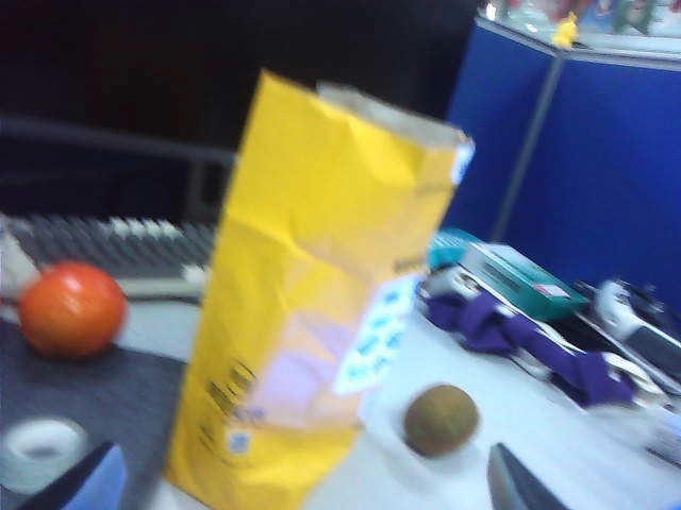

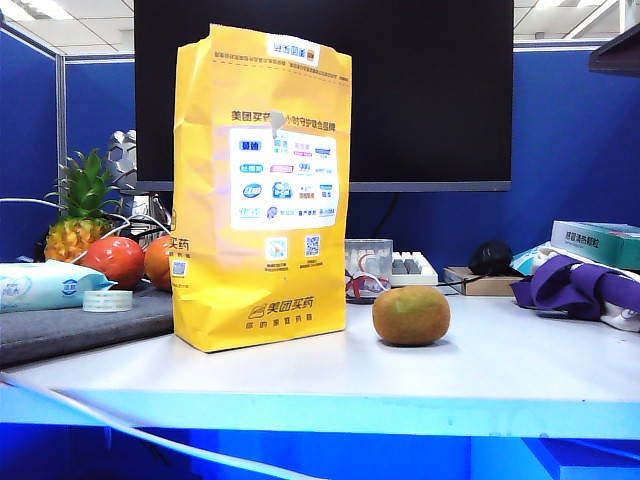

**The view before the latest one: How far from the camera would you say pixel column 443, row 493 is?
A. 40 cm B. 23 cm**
A.

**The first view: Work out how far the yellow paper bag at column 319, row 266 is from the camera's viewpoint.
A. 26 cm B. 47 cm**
A.

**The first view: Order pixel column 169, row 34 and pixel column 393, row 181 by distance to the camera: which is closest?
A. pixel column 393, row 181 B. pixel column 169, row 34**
A.

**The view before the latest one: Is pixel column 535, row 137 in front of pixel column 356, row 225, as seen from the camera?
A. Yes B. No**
B.

